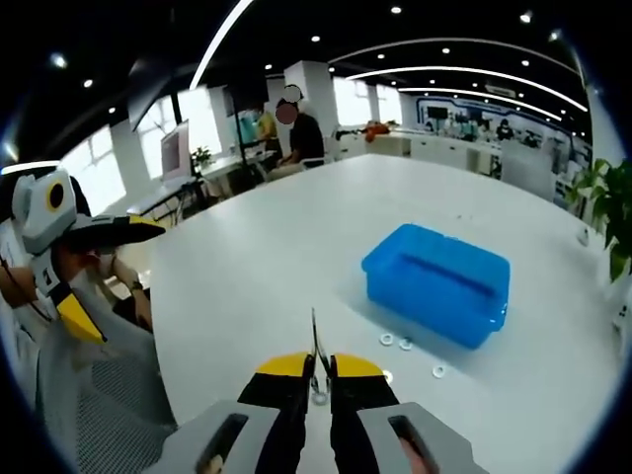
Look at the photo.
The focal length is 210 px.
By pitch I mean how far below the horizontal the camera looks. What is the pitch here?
30 deg
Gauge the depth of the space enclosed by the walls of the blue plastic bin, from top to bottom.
4.8cm
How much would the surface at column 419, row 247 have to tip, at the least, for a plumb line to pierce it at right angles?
77 deg
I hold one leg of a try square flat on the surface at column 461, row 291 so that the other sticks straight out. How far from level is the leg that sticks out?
87 deg
